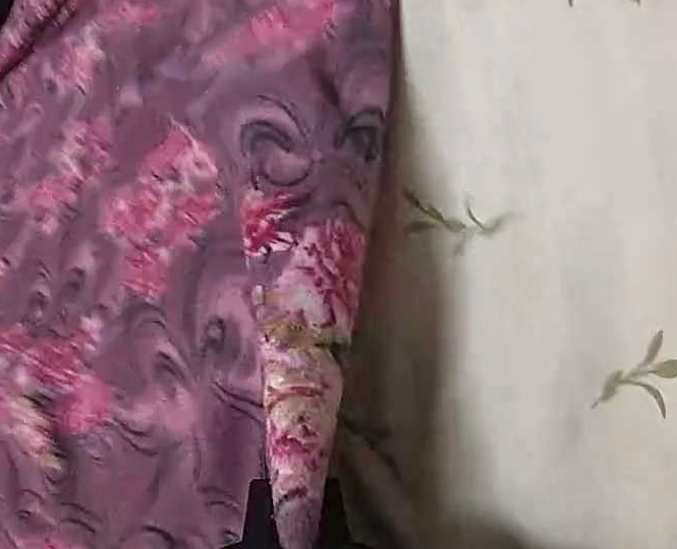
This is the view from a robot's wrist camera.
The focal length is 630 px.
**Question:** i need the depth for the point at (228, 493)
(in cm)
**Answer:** Roughly 13 centimeters.

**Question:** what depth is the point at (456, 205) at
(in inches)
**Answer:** Roughly 4 inches.

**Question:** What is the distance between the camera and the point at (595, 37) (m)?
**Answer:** Roughly 0.10 meters.

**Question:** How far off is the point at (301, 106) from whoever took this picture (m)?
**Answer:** Roughly 0.13 meters.

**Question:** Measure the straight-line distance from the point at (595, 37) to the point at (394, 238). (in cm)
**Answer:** Roughly 5 centimeters.

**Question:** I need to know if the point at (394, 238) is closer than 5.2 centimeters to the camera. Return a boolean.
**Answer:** False

